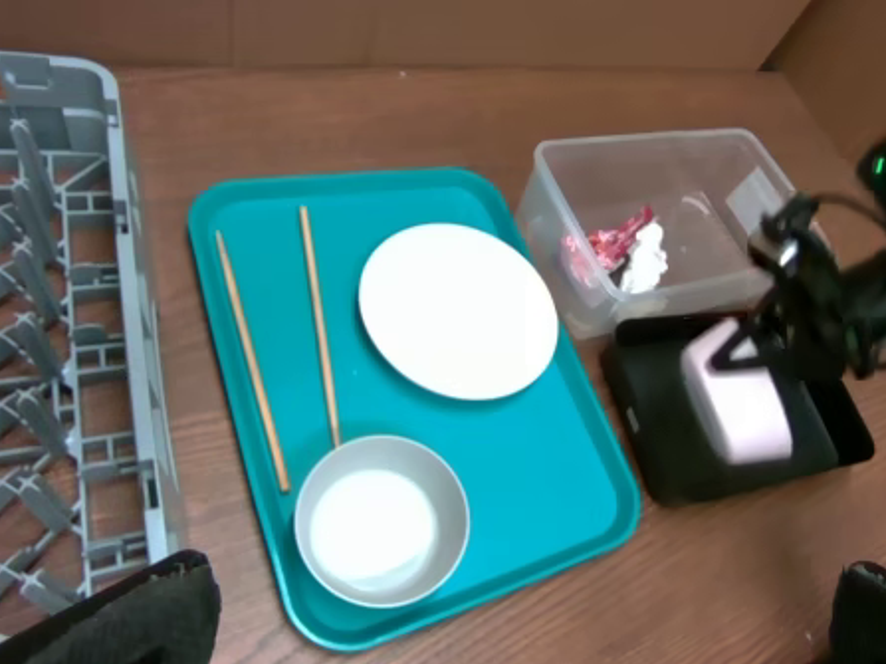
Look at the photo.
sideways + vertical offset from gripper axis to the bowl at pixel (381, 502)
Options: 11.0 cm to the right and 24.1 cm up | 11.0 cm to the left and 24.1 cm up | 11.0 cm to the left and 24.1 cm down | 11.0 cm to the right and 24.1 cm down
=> 11.0 cm to the left and 24.1 cm down
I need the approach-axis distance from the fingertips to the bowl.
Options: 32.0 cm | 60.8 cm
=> 32.0 cm
